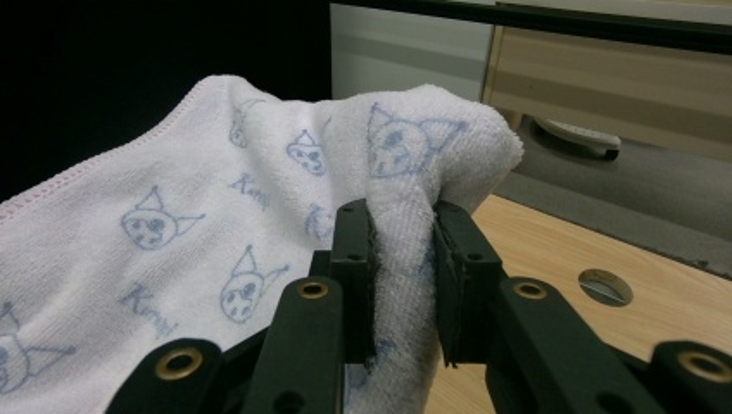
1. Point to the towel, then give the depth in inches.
<259, 207>, 6 inches
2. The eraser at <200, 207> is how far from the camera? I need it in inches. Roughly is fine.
I can't find the eraser in this picture.
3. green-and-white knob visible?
no
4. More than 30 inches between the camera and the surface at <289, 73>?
yes
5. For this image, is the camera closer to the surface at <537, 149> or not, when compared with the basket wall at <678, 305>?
I can't tell, because I don't see any basket wall.
